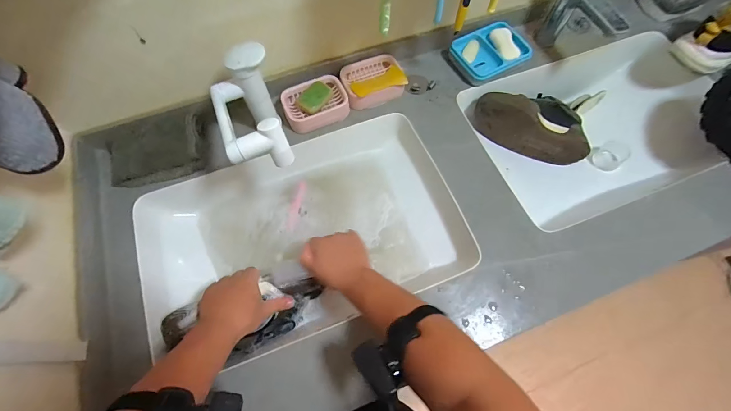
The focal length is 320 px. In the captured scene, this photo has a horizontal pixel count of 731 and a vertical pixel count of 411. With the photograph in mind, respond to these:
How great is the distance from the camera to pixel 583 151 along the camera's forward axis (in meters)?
0.723

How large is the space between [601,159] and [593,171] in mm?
32

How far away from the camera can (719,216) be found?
67.2 cm

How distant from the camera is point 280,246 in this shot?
0.628 meters

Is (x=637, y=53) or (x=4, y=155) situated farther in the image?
(x=637, y=53)

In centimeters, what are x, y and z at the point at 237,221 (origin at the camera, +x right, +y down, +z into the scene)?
(-25.8, 3.3, 63.8)

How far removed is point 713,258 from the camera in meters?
1.615

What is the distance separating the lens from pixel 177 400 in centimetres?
32.6

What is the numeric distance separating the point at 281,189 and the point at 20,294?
391 millimetres

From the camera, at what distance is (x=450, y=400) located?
296 mm

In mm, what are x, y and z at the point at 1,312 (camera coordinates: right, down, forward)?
(-394, 116, 343)

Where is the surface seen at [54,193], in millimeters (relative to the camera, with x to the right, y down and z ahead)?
(-470, -18, 479)

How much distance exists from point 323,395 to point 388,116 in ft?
1.701

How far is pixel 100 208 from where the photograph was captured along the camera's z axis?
1.802 feet

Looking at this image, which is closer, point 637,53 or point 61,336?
point 61,336

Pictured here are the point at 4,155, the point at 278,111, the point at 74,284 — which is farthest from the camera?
the point at 278,111

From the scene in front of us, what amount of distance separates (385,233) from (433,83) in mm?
341

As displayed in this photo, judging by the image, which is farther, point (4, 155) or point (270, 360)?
point (270, 360)

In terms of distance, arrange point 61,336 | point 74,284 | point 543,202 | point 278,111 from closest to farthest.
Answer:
1. point 61,336
2. point 74,284
3. point 278,111
4. point 543,202

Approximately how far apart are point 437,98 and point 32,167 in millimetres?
648

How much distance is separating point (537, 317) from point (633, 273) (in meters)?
0.178

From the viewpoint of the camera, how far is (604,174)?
0.756 metres

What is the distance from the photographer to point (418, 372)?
1.082 ft
